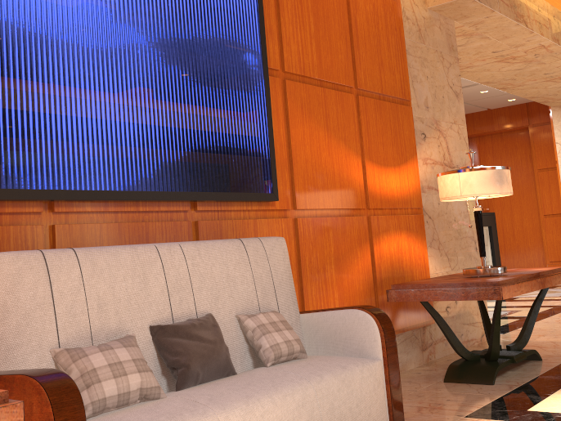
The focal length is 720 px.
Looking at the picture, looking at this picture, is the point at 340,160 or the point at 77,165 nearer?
the point at 77,165

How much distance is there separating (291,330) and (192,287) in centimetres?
51

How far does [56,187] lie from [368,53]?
109 inches

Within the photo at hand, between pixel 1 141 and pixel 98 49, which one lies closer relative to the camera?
pixel 1 141

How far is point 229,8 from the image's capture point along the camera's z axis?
3.71 metres

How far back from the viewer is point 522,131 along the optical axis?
13274 millimetres

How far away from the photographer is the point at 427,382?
452cm

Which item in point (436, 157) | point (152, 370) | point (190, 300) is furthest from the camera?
point (436, 157)

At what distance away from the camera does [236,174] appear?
3.64 metres

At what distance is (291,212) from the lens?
409 cm

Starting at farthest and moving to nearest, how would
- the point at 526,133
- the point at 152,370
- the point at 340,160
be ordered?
the point at 526,133 → the point at 340,160 → the point at 152,370

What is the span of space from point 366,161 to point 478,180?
2.40 ft

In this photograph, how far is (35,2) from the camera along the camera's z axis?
9.10 ft

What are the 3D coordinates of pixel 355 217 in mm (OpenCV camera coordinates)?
(469, 39, 4581)

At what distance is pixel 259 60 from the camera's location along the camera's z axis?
12.7ft

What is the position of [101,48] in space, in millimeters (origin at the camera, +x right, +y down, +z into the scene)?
(-759, -686, 3017)

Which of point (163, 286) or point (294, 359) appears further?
point (294, 359)

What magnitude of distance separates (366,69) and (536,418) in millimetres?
2452

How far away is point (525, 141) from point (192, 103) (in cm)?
1099

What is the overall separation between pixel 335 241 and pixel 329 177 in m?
0.38

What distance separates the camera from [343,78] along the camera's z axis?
4.64 m

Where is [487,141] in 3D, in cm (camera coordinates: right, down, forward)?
(391, -130, 1368)

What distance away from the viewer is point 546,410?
3632 mm
